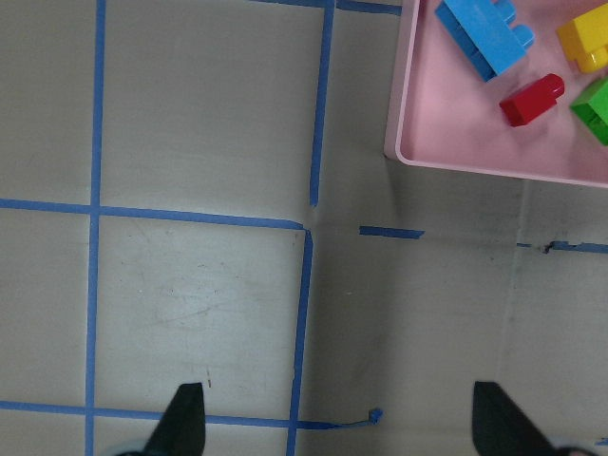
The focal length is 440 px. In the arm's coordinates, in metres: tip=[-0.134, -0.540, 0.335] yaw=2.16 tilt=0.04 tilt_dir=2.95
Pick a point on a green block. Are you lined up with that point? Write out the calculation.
Green block: pixel (590, 106)
Where the gripper would land: (310, 255)
Error right in the image ≈ 0.291 m
Error up in the image ≈ 0.155 m
Image right, in the arm's axes = (cos(yaw), sin(yaw)) = (cos(2.16), sin(2.16)) = (-0.556, 0.831)
Image up, in the arm's axes = (-sin(yaw), cos(yaw)) = (-0.831, -0.556)
Move = error right × image right + error up × image up = 0.291 × (-0.556, 0.831) + 0.155 × (-0.831, -0.556) = (-0.291, 0.156) m
Goal = tip + move = (-0.134, -0.540) + (-0.291, 0.156) = (-0.425, -0.384) m
Distance to move = √((-0.291)² + 0.156²) = 0.330 m
Lined up (within 0.02 m)? 0.330 ≥ 0.02, so no
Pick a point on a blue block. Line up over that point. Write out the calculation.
Blue block: pixel (476, 23)
Where the gripper would land: (310, 255)
Error right in the image ≈ 0.166 m
Error up in the image ≈ 0.236 m
Image right, in the arm's axes = (cos(yaw), sin(yaw)) = (cos(2.16), sin(2.16)) = (-0.556, 0.831)
Image up, in the arm's axes = (-sin(yaw), cos(yaw)) = (-0.831, -0.556)
Move = error right × image right + error up × image up = 0.166 × (-0.556, 0.831) + 0.236 × (-0.831, -0.556) = (-0.288, 0.007) m
Goal = tip + move = (-0.134, -0.540) + (-0.288, 0.007) = (-0.422, -0.533) m
Distance to move = √((-0.288)² + 0.007²) = 0.288 m
Lined up before moving (within 0.02 m)? 0.288 ≥ 0.02, so no
